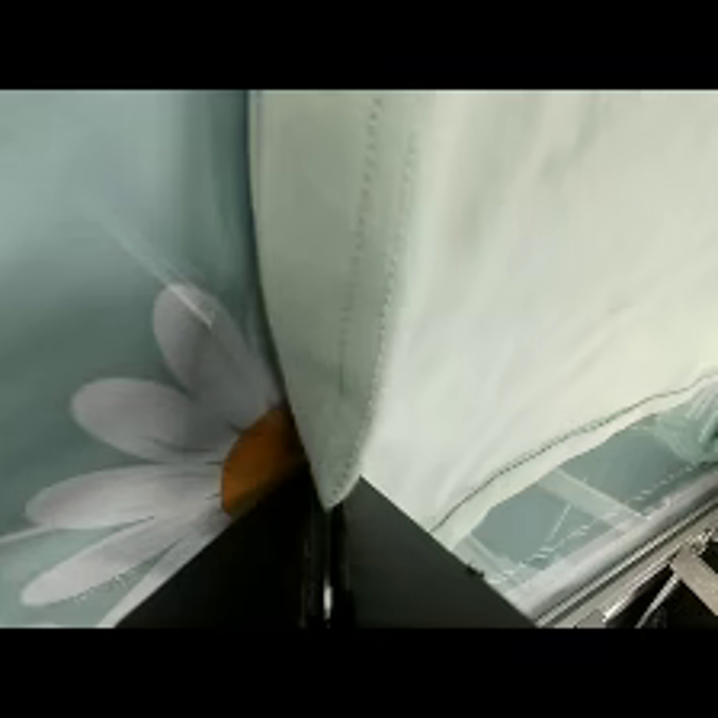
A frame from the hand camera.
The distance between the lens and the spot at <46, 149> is 89 mm.
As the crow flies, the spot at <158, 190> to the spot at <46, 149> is 16 mm.
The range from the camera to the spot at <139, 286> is 108 mm.
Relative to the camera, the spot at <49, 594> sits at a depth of 135 mm.
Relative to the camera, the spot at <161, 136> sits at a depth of 97 mm.
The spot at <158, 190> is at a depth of 101 mm.
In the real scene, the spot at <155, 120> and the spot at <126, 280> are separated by 23 mm, point to point.
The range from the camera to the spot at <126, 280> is 106 mm.
